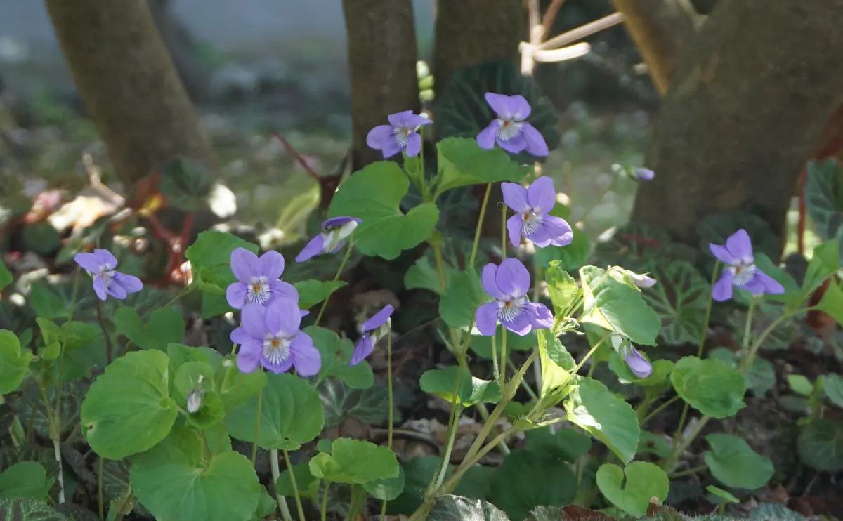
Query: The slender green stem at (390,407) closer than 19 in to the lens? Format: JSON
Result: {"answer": true}
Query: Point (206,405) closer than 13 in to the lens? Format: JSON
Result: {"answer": true}
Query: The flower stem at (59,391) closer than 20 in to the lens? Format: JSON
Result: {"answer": true}
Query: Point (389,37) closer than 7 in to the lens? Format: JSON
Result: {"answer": false}
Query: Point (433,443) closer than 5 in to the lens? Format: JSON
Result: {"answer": false}
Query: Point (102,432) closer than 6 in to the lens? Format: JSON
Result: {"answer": false}
